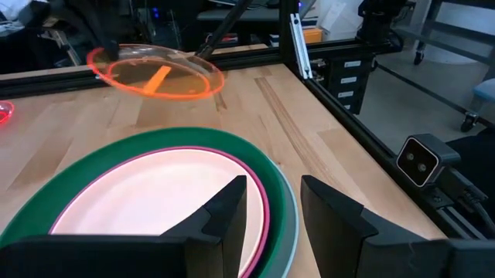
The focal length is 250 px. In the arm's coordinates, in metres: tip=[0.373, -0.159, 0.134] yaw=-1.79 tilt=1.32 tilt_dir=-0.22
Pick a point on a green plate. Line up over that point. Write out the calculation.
Green plate: pixel (32, 222)
Spot straight below the gripper: below the picture
Error right in the picture ≈ -0.216 m
Error up in the picture ≈ 0.069 m
Picture right, in the arm's axes = (cos(yaw), sin(yaw)) = (cos(-1.79), sin(-1.79)) = (-0.217, -0.976)
Picture up, in the arm's axes = (-sin(yaw), cos(yaw)) = (0.976, -0.217)
Move = error right * picture right + error up * picture up = -0.216 * (-0.217, -0.976) + 0.069 * (0.976, -0.217) = (0.114, 0.196) m
New position = tip + move = (0.373, -0.159) + (0.114, 0.196) = (0.487, 0.037) m
Distance to move = sqrt(0.114^2 + 0.196^2) = 0.227 m
Lined up before moving (within 0.02 m)? 0.227 >= 0.02, so no
